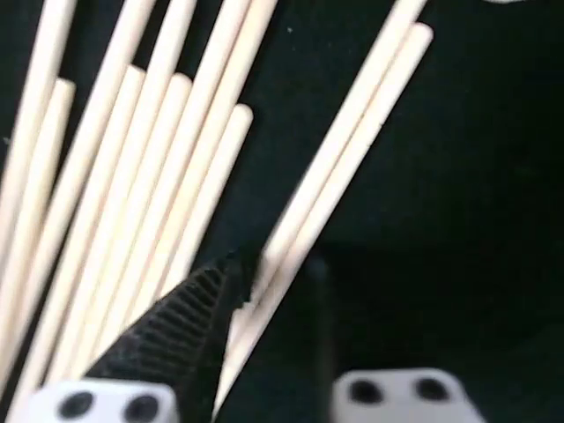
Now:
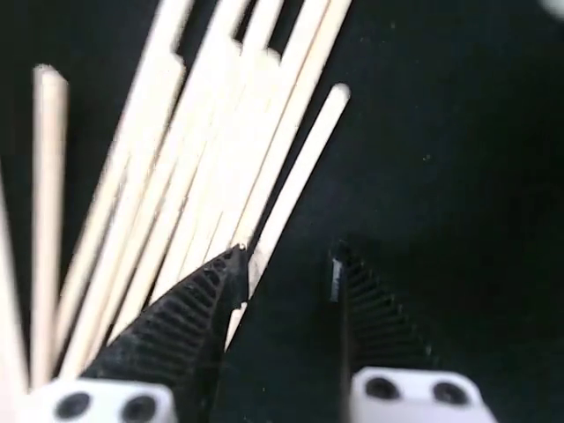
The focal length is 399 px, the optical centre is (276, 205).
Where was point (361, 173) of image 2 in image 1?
[274, 193]
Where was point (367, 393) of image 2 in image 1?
on the gripper
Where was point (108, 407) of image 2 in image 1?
on the gripper
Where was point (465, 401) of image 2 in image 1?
on the gripper
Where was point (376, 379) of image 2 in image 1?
on the gripper
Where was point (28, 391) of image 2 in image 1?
out of view
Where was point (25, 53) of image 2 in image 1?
out of view
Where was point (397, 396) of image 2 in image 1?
on the gripper
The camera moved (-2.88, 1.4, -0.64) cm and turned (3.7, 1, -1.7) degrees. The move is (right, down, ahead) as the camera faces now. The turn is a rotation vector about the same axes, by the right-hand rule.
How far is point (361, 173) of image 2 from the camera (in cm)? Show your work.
In image 1: (274, 193)
Lens distortion: small
Without the rotation = (274, 193) rotated by (-3.7, -1, 1.7) degrees = (267, 219)
Shift in x = 267 - 361 = -94 px
Pixels from centre = 267 - 276 = -9 px
Depth = (focal length · move right - pixels from centre · move ahead) / shift = (399 · (-2.88) - (-9) · (-0.64)) / (-94) = (-1149.12 - 5.76) / (-94) = -1154.88 / (-94) = 12.3 cm
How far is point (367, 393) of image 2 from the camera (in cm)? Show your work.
In image 1: it moves with the camera, so can't triangulate
Depth by eye ≈ 7.5 cm
